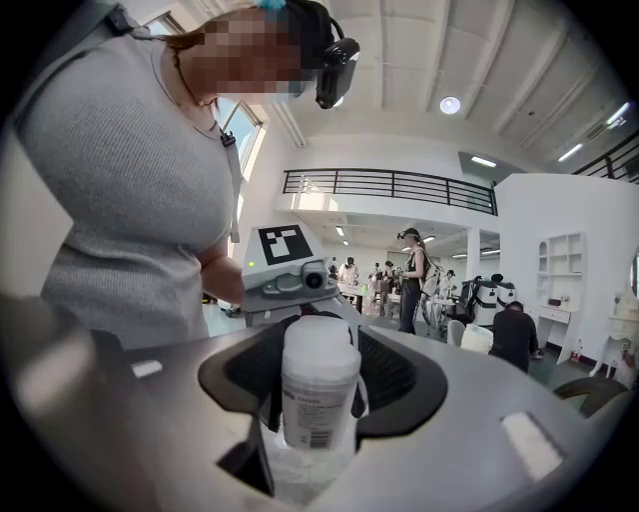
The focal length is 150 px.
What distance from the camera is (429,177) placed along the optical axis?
3291 mm

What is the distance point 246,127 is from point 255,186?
1780 mm

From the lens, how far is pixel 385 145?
3670mm

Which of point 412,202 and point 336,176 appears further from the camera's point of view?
point 336,176

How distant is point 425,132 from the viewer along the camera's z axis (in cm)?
337.9

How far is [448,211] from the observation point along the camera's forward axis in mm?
3010

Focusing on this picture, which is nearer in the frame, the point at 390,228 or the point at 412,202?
the point at 412,202

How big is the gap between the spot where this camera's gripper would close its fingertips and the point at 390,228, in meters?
4.994

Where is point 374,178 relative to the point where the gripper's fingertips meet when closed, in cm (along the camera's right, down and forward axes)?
(137.9, -196.5, 355.8)

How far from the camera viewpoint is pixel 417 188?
3379 mm

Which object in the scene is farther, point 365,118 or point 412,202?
point 365,118

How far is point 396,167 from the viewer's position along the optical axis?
3548mm

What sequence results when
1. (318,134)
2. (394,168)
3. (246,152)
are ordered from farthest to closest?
(318,134), (394,168), (246,152)

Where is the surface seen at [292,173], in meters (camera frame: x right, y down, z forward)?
(-0.949, -2.340, 4.238)

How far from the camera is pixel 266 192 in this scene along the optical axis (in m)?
3.615

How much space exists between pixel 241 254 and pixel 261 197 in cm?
148.3

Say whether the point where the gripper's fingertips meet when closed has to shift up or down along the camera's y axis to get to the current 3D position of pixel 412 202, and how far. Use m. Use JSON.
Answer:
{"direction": "up", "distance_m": 1.220}

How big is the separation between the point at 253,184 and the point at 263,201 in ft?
1.743

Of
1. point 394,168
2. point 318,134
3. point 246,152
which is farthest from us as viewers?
point 318,134

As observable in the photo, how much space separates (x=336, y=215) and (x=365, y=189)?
1064mm

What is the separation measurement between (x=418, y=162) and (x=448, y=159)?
1052mm

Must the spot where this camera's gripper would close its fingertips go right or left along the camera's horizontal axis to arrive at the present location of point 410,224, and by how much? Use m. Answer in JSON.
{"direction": "right", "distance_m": 2.428}

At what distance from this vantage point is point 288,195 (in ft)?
13.248

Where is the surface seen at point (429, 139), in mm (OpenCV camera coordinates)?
(3236, -3369, 3370)

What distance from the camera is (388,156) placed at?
362.5 cm

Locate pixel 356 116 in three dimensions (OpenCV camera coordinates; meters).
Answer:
(1.083, -4.307, 3.832)

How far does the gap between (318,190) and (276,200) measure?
123.5 cm
